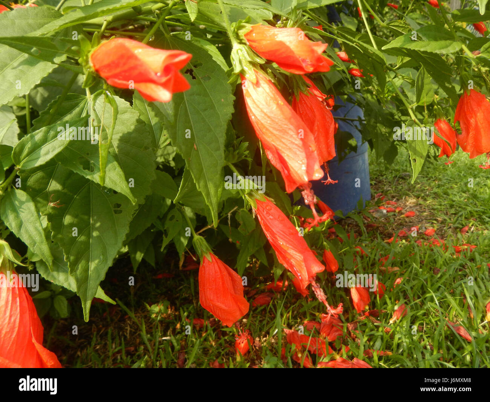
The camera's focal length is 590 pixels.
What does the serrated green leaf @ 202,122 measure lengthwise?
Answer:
3.9 in
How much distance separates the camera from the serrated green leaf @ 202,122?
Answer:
13.0 in
